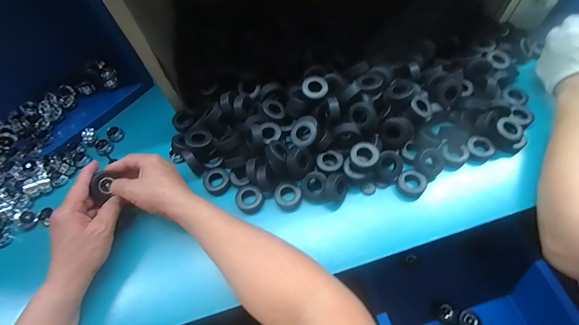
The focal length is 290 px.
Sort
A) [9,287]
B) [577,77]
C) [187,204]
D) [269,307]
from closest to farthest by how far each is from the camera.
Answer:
1. [269,307]
2. [187,204]
3. [577,77]
4. [9,287]

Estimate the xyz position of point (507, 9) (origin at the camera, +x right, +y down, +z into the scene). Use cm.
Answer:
(37.6, -26.3, 49.4)

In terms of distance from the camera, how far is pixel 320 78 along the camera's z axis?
0.415 metres

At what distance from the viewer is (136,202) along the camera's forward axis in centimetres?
34.8

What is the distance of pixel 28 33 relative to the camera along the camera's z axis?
399mm

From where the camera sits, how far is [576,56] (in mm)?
398

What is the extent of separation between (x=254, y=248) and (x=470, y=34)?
19.25 inches

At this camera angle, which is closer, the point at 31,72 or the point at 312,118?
the point at 312,118

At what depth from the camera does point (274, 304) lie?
27.9 centimetres

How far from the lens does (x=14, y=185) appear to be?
0.446 meters

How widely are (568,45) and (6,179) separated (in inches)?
33.87

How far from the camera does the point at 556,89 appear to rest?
423 mm

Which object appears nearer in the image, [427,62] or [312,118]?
[312,118]

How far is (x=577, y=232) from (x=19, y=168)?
74.7cm

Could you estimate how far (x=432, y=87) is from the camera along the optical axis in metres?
0.428

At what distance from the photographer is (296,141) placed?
38.9 centimetres

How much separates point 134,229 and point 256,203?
18.2cm

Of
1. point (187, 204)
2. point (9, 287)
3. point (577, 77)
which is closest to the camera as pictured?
point (187, 204)

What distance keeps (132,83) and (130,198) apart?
0.281m

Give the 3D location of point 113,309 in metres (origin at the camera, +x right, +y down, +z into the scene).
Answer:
(-0.220, 0.184, 0.358)

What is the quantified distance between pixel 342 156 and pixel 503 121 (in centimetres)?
23.6

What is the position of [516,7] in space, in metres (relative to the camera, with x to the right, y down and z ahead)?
(0.392, -0.268, 0.495)

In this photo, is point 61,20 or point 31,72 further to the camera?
point 31,72
